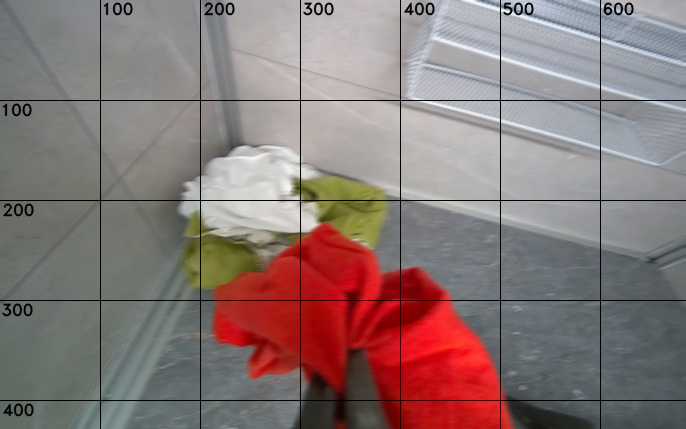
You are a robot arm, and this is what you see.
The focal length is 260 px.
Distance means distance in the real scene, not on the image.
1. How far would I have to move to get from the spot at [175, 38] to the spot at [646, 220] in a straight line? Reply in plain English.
It comes to 1086 mm.
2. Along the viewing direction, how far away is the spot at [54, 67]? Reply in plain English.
Estimated at 243 mm.
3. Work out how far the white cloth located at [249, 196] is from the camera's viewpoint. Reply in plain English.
Somewhere near 398 mm.
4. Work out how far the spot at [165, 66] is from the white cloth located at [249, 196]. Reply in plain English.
Somewhere around 218 mm.
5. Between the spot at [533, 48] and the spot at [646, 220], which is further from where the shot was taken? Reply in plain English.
The spot at [646, 220] is farther.
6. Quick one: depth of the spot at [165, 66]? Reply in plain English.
Its depth is about 380 mm.
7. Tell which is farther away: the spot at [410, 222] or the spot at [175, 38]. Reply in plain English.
Farther: the spot at [410, 222]
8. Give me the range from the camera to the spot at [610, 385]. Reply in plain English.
Its depth is about 495 mm.
